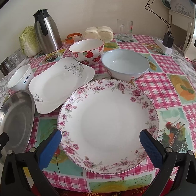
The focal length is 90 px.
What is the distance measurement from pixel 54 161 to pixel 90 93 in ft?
0.531

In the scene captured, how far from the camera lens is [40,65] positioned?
13.58 inches

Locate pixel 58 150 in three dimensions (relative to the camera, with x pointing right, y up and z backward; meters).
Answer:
(-0.078, -0.100, -0.145)

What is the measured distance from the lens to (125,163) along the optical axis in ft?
0.367

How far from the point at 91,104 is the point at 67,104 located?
5.0 centimetres

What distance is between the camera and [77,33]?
1.459 feet

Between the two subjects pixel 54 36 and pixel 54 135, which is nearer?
pixel 54 135

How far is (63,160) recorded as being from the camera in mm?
132

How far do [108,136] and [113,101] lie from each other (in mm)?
74

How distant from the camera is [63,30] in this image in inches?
18.98

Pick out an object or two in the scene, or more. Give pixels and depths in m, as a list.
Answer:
- floral plate (107, 120): 0.170 m
- worktop (168, 90): 0.201 m

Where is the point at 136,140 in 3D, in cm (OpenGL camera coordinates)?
(6.8, -7.3, -14.0)

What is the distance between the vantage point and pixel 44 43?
37.1 cm

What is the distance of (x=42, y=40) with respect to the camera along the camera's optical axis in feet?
1.165

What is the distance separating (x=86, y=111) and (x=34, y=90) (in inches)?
6.85

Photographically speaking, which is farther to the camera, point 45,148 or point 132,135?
point 132,135

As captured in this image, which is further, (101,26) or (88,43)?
(101,26)

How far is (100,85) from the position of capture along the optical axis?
0.203 m
